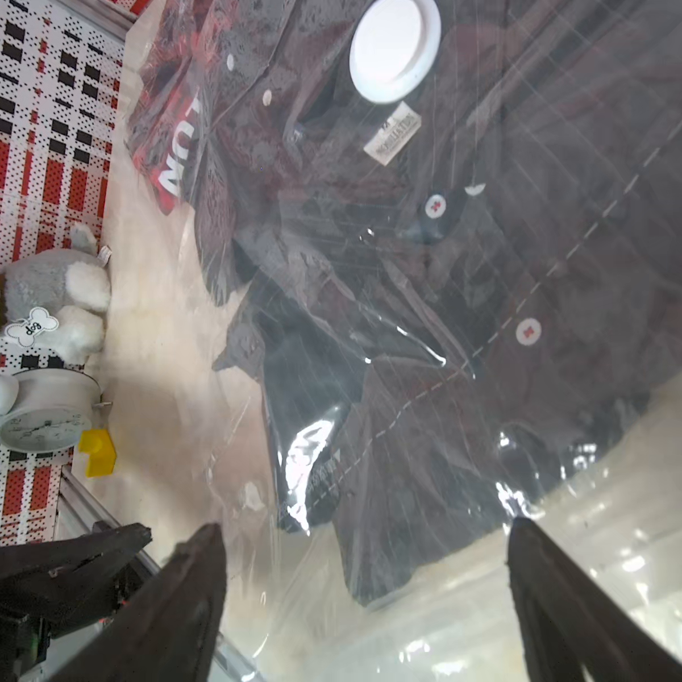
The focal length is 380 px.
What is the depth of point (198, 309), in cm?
40.3
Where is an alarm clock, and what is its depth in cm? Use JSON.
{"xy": [44, 413], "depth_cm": 48.4}
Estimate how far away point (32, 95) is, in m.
0.61
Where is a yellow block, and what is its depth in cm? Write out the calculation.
Location: (98, 453)
Edges: (91, 430), (104, 475)
Size in the image = √((104 − 91)² + (475 − 430)²) = 47 px
Actual size ≈ 6.2 cm
Distance = focal length × actual size ÷ size in the image = 380 × 6.2 ÷ 47 = 50.1 cm
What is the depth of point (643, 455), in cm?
15.5
